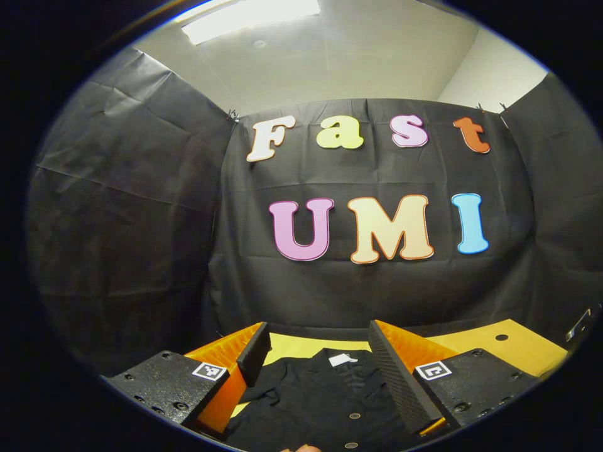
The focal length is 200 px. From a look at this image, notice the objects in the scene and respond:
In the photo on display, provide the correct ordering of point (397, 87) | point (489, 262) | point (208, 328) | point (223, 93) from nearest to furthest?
1. point (489, 262)
2. point (208, 328)
3. point (397, 87)
4. point (223, 93)

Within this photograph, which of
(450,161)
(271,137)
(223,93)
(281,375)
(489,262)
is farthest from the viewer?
(223,93)

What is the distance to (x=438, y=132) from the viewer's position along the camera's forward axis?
66.1cm

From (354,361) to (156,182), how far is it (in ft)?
3.211

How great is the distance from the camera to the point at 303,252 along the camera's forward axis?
32.58 inches

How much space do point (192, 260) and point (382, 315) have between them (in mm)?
865

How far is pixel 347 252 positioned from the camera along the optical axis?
2.483 feet

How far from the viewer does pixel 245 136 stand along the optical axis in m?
1.064

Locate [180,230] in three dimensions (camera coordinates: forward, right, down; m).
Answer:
(0.748, -0.526, 0.018)

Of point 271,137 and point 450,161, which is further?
point 271,137

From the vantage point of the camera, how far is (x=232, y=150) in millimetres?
1079

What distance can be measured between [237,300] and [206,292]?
6.53 inches

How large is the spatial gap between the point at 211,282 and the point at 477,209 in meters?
1.289

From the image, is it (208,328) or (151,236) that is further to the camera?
(208,328)

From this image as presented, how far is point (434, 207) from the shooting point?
2.135 feet

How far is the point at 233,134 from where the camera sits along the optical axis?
1098 mm

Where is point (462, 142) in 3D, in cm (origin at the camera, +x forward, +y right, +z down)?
(60.8, 72.4, -44.9)

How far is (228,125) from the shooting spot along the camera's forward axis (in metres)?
1.054

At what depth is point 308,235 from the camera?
32.77 inches

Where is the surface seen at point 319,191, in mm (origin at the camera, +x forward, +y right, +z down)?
(836, 75, -169)

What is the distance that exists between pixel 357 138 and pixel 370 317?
89.5 centimetres

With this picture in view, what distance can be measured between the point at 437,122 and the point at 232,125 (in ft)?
3.931

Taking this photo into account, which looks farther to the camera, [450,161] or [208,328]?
[208,328]
